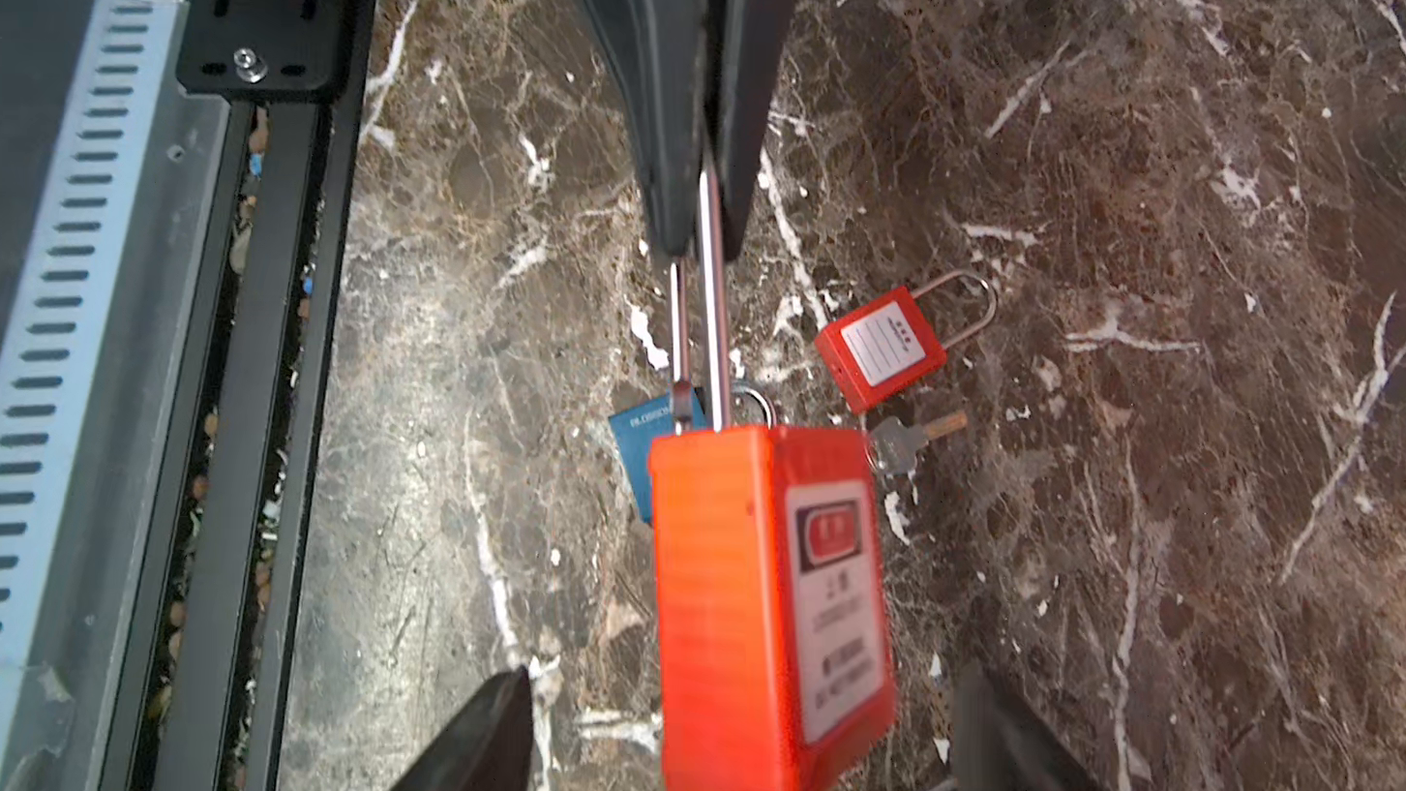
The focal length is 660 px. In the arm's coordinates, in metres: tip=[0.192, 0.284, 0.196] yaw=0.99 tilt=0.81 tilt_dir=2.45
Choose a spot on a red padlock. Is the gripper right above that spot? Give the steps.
Red padlock: at (877, 348)
Where the gripper would land: (730, 705)
Offset right in the picture ≈ 0.085 m
Offset up in the picture ≈ 0.105 m
Picture right, in the arm's axes = (cos(yaw), sin(yaw)) = (cos(0.99), sin(0.99)) = (0.549, 0.836)
Picture up, in the arm's axes = (-sin(yaw), cos(yaw)) = (-0.836, 0.549)
Move = offset right × picture right + offset up × picture up = 0.085 × (0.549, 0.836) + 0.105 × (-0.836, 0.549) = (-0.041, 0.129) m
New position = tip + move = (0.192, 0.284) + (-0.041, 0.129) = (0.151, 0.413) m
Distance to move = √((-0.041)² + 0.129²) = 0.135 m
Lined up (within 0.02 m)? 0.135 ≥ 0.02, so no
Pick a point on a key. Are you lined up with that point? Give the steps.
Key: at (896, 441)
Where the gripper would land: (730, 705)
Offset right in the picture ≈ 0.098 m
Offset up in the picture ≈ 0.071 m
Picture right, in the arm's axes = (cos(yaw), sin(yaw)) = (cos(0.99), sin(0.99)) = (0.549, 0.836)
Picture up, in the arm's axes = (-sin(yaw), cos(yaw)) = (-0.836, 0.549)
Move = offset right × picture right + offset up × picture up = 0.098 × (0.549, 0.836) + 0.071 × (-0.836, 0.549) = (-0.006, 0.121) m
New position = tip + move = (0.192, 0.284) + (-0.006, 0.121) = (0.186, 0.405) m
Distance to move = √((-0.006)² + 0.121²) = 0.121 m
Lined up (within 0.02 m)? 0.121 ≥ 0.02, so no
